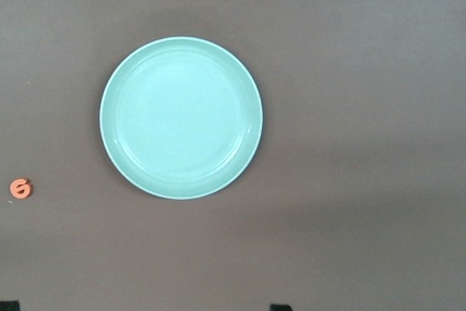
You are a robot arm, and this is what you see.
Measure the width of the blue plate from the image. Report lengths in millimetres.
197 mm
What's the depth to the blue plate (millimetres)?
534 mm
